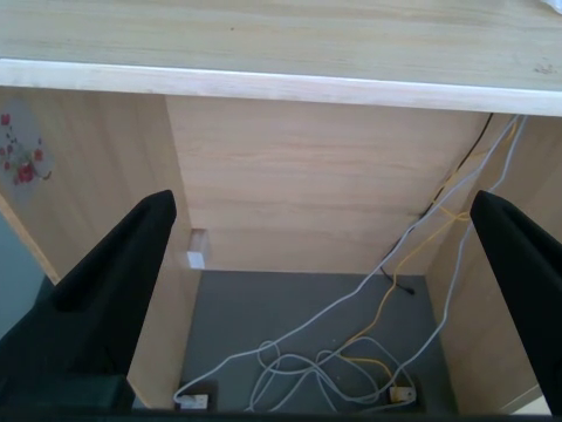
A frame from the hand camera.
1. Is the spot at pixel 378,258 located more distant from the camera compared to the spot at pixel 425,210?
Yes.
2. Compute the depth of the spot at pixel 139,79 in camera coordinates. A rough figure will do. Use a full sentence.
The z-distance from the camera to the spot at pixel 139,79 is 0.29 m.
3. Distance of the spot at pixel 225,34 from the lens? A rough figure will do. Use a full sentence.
The distance between the lens and the spot at pixel 225,34 is 0.33 m.
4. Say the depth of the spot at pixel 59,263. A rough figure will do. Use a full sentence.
Relative to the camera, the spot at pixel 59,263 sits at a depth of 0.46 m.
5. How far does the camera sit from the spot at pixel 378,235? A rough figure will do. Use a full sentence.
Along the camera's viewing axis, the spot at pixel 378,235 is 1.18 m out.
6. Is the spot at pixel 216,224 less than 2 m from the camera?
Yes.
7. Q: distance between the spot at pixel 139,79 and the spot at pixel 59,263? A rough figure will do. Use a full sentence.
The spot at pixel 59,263 lies at a distance from the spot at pixel 139,79 of about 0.28 m.
